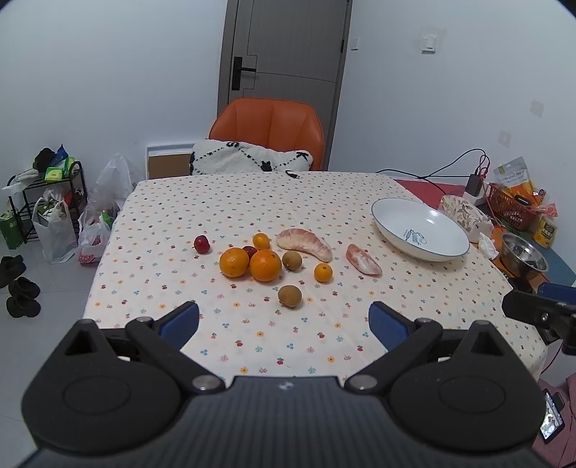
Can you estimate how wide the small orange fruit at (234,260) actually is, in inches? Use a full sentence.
Edge to edge, the small orange fruit at (234,260) spans 1.5 inches.
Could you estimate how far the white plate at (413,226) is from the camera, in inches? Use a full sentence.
Seen from the camera, the white plate at (413,226) lies at a depth of 20.2 inches.
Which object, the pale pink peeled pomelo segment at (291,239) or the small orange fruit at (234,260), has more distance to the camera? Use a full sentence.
Of the two, the pale pink peeled pomelo segment at (291,239) and the small orange fruit at (234,260), the farther is the pale pink peeled pomelo segment.
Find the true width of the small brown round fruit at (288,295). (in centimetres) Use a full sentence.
From the image, the width of the small brown round fruit at (288,295) is estimated at 2.7 centimetres.
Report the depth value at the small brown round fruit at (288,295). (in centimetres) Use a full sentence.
From the viewpoint of this photo, the small brown round fruit at (288,295) is 30.8 centimetres away.
